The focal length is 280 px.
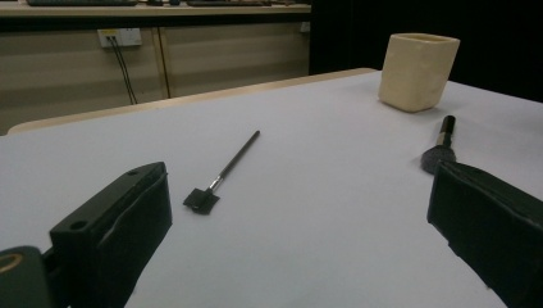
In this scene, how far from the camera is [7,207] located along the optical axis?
23.9cm

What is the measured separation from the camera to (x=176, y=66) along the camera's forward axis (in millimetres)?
1482

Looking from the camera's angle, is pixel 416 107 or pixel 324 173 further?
pixel 416 107

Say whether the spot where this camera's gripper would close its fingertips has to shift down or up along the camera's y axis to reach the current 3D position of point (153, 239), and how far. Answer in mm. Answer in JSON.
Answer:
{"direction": "down", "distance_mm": 17}

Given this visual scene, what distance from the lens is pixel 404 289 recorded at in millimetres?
183

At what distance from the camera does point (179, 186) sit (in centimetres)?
26.9

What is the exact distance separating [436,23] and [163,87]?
4.270ft

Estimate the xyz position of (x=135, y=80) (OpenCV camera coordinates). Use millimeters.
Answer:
(-683, -369, 1381)

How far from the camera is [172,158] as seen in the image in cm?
31.2

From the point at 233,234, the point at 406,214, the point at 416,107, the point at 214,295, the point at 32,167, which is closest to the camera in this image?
the point at 214,295

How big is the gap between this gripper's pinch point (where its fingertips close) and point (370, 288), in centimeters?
12.1

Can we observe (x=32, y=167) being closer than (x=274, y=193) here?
No

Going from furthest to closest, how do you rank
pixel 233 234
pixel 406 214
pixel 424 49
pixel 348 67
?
pixel 348 67, pixel 424 49, pixel 406 214, pixel 233 234

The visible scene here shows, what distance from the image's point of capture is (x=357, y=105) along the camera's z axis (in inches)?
18.46

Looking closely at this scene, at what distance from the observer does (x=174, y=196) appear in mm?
257

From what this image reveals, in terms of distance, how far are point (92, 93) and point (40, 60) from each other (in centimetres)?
21.8

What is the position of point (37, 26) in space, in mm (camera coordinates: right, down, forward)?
(-710, -387, 837)

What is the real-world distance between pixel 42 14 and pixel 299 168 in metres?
1.003

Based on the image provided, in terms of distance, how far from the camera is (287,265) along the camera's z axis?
197 mm

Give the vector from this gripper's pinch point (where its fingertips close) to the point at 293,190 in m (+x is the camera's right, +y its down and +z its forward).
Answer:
(0.012, 0.027, 0.155)

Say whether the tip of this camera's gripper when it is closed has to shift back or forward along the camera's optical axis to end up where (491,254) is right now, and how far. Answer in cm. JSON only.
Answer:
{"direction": "back", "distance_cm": 4.3}

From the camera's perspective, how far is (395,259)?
0.203m

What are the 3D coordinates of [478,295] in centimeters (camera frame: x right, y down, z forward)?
(13.5, 9.2, 18.0)

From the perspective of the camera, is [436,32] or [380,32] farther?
[380,32]

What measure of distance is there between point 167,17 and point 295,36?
102.6 cm

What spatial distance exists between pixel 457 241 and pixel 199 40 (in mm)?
1612

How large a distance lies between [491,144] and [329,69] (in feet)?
4.167
